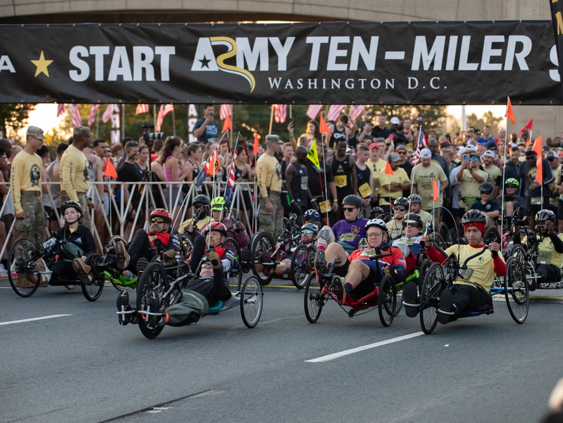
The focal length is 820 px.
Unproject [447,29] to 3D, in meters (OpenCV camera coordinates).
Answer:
(2.86, -3.13, 14.14)

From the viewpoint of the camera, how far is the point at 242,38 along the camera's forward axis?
14424mm

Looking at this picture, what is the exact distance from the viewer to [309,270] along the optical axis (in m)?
13.8

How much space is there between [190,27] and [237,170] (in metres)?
3.40

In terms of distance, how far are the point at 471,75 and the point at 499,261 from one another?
4580 mm

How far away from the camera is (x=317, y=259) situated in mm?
10319

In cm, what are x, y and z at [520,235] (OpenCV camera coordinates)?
(394, 40, 1354)

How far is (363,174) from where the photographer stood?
17.1 metres

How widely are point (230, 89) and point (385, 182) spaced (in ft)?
15.1

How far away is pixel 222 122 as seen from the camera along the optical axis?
44.0m

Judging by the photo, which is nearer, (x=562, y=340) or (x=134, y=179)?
(x=562, y=340)

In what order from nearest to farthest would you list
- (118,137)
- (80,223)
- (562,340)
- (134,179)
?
(562,340), (80,223), (134,179), (118,137)

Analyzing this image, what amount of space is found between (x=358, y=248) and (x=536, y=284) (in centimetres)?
297

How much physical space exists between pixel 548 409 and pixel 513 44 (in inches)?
350

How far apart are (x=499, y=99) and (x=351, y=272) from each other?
541 centimetres

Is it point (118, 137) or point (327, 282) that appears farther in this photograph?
point (118, 137)

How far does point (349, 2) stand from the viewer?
993 inches

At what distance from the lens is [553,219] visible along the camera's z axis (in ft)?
42.2

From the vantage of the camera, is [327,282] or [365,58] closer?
[327,282]

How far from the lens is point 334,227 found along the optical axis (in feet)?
40.6

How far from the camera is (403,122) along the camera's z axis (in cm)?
2465

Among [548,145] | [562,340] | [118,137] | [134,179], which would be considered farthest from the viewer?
[118,137]

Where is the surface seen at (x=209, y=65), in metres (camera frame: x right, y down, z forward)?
(-1.27, -2.58, 14.47)
